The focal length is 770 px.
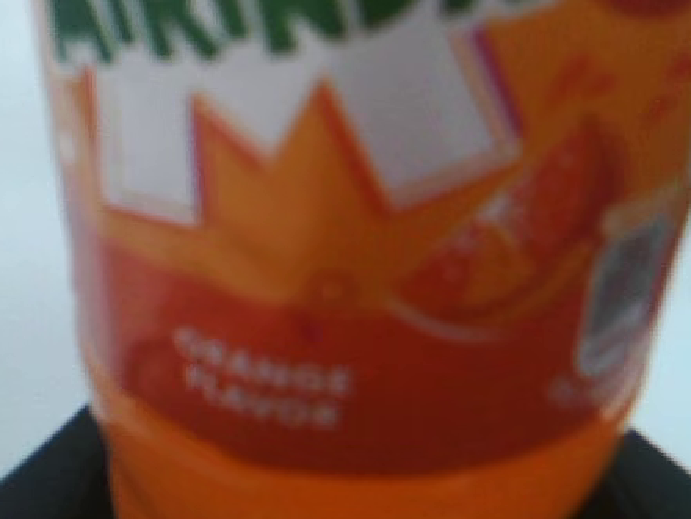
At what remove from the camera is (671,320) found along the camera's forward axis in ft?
0.962

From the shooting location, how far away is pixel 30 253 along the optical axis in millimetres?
291

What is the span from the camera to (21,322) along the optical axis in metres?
0.259

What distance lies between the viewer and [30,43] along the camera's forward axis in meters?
0.474

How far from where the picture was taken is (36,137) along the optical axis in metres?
0.369

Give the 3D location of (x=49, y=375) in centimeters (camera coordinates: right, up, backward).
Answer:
(-9.1, -3.6, -24.1)

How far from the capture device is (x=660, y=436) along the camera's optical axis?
0.243m

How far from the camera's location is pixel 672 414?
25.3 cm

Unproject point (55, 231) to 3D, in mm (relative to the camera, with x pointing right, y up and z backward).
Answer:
(-115, 11, -305)

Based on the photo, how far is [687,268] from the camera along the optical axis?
1.063 feet

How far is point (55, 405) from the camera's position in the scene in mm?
232
